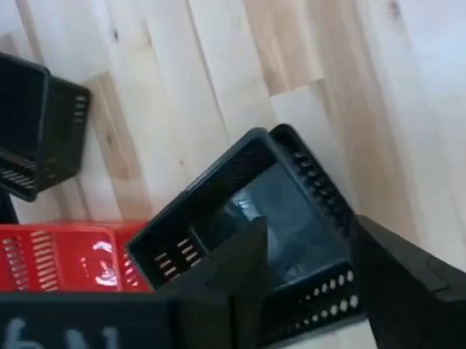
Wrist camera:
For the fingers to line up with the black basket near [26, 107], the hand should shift 27.4 cm to the left.
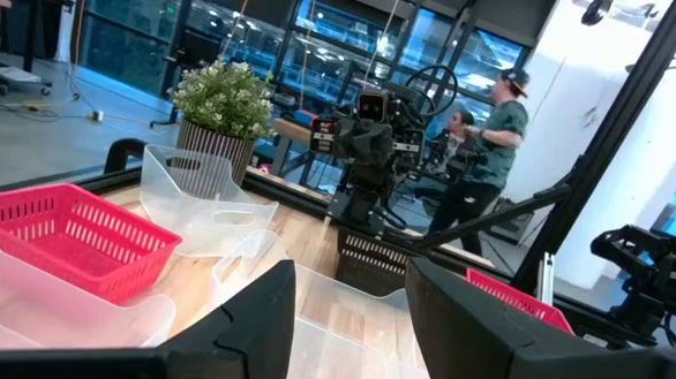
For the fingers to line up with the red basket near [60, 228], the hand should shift 29.1 cm to the left.
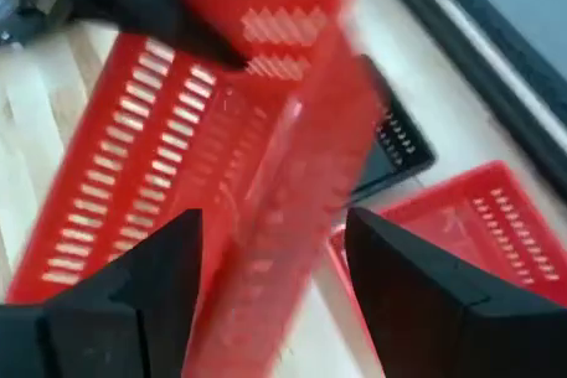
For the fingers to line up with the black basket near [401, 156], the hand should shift 13.9 cm to the right.
